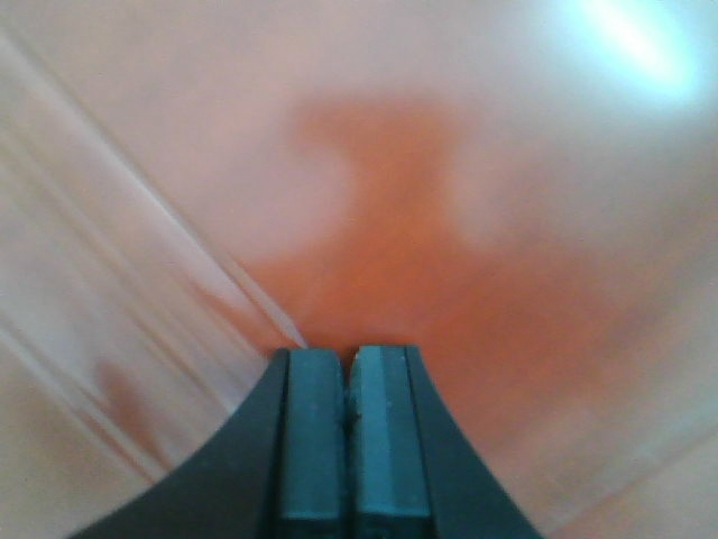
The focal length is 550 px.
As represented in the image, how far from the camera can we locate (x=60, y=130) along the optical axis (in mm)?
111

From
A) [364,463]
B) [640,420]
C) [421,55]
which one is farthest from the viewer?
[640,420]

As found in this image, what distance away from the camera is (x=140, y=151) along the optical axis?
11.1 cm

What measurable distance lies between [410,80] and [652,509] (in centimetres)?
11.1

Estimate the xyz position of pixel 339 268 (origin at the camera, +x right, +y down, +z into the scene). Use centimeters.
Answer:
(-0.1, 0.5, 11.5)

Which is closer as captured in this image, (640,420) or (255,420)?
(255,420)

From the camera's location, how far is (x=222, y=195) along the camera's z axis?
112mm

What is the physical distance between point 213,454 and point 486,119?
7.6cm

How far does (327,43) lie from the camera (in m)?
0.10

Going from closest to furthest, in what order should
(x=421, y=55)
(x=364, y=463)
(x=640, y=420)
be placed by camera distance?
(x=364, y=463), (x=421, y=55), (x=640, y=420)

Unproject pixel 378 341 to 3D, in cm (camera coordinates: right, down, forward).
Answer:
(0.7, 2.1, 11.9)

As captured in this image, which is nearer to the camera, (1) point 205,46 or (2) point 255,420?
(2) point 255,420

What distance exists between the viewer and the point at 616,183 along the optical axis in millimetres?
114

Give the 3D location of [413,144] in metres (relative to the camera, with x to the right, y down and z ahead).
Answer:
(0.013, -0.020, 0.109)

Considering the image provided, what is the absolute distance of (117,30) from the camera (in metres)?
0.10

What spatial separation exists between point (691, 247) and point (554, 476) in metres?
0.06

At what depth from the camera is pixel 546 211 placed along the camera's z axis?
114 millimetres

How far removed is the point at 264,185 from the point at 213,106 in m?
0.02

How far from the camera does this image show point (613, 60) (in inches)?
4.10

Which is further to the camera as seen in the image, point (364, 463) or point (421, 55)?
point (421, 55)

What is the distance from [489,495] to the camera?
69 millimetres

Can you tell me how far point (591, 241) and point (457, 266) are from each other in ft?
0.10

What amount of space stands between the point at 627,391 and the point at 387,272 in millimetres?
60
